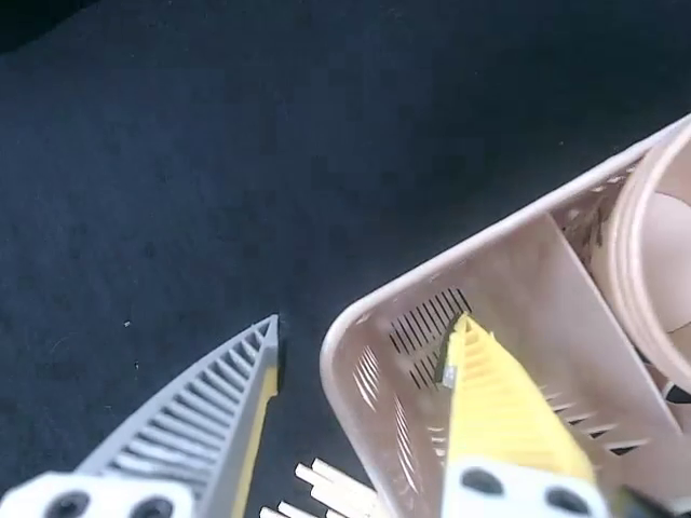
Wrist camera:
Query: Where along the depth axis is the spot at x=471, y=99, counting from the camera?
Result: Its depth is about 28.5cm.
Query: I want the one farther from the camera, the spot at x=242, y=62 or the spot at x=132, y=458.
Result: The spot at x=242, y=62 is further away.
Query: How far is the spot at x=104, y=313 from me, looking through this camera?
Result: I'd estimate 30.2cm.
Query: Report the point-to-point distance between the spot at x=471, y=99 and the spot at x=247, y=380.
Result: 23.6cm
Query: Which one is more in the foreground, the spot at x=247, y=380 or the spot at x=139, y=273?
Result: It looks like the spot at x=247, y=380 is nearer.
